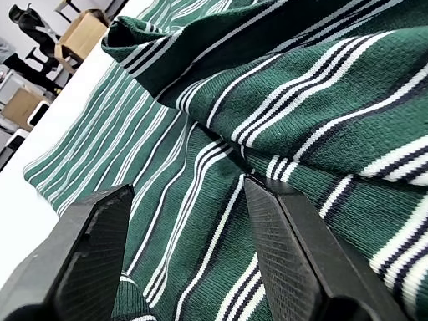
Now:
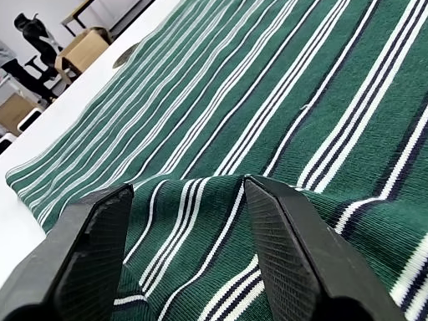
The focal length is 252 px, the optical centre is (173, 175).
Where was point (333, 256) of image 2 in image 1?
on the gripper
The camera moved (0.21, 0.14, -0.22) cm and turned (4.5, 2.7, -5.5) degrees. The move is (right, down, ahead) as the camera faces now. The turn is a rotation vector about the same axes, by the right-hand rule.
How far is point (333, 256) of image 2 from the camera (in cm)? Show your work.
Match in image 1: it moves with the camera, so can't triangulate
Depth by eye ≈ 5.7 cm
